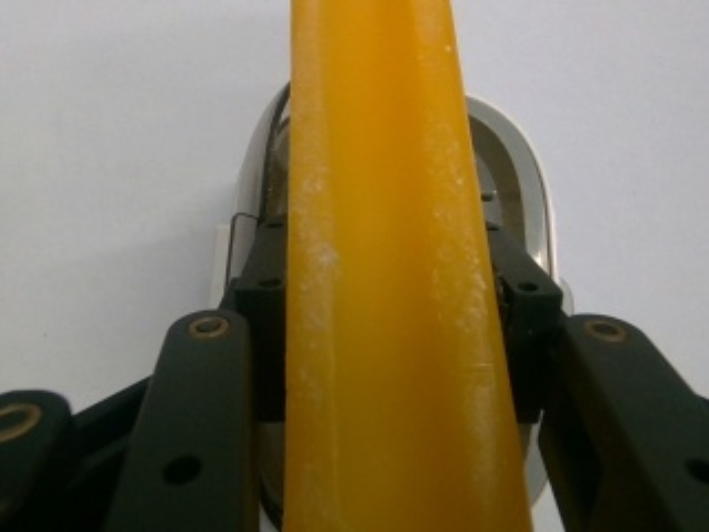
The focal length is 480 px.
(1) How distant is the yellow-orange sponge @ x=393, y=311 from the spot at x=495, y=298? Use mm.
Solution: I get 17 mm.
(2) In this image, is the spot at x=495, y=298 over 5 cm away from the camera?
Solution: yes
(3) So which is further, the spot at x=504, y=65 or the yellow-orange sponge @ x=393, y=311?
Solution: I think the spot at x=504, y=65.
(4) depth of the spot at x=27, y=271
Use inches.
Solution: The spot at x=27, y=271 sits about 6.0 in away.
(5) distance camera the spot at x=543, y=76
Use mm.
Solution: Looks like 210 mm.
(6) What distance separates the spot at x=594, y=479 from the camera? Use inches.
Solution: The camera is 2.7 in from the spot at x=594, y=479.
